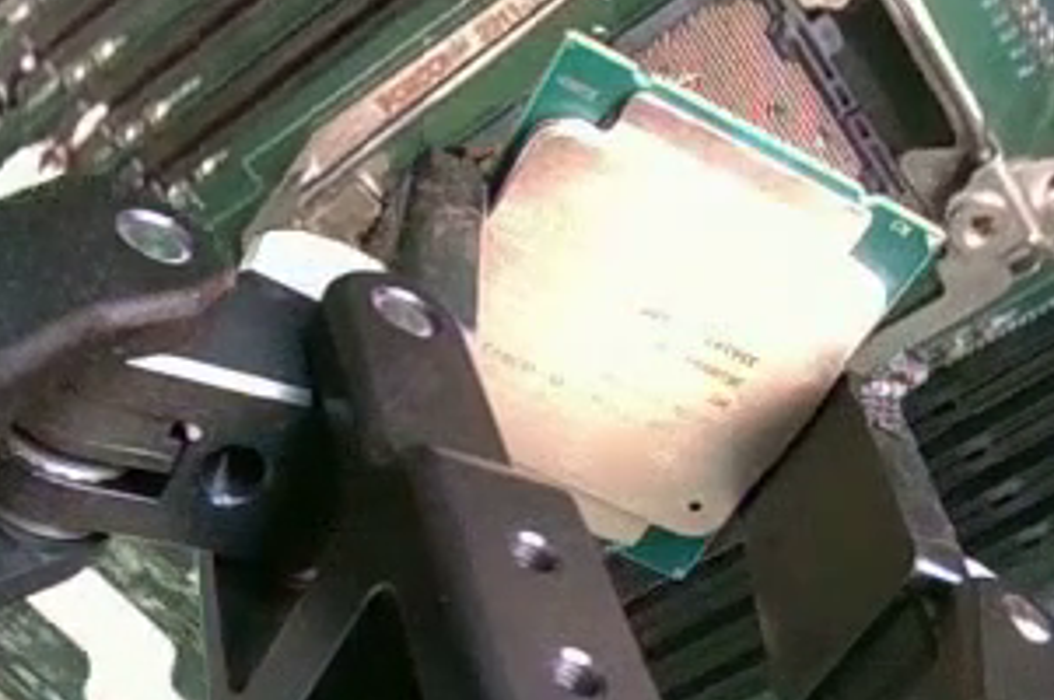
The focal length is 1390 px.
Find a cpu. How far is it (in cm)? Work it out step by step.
Location: (677, 309)
Endpoints: (484, 223), (815, 407)
Size in the image = √((815 − 484)² + (407 − 223)²) = 379 px
Real size ≈ 4.1 cm
Depth = focal length × real size / size in the image = 1390 × 4.1 / 379 = 15.0 cm
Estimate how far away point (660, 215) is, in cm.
13.7
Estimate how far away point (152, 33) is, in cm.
17.6
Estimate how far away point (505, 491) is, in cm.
8.7
